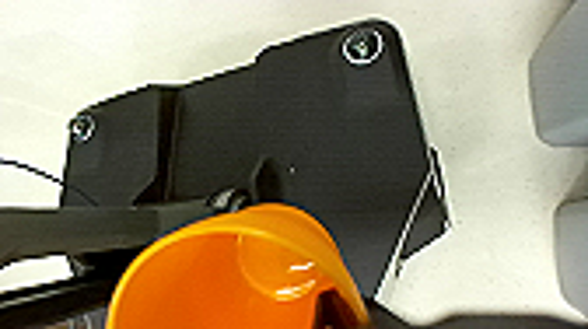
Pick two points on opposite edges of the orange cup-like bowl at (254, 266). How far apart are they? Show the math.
Actual size ≈ 7.8 cm
Edge pixels: (131, 266), (344, 266)
Size in pixels = 344 − 131 = 213 px
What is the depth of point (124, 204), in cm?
53.8
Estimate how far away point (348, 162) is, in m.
0.43
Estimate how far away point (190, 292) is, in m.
0.14
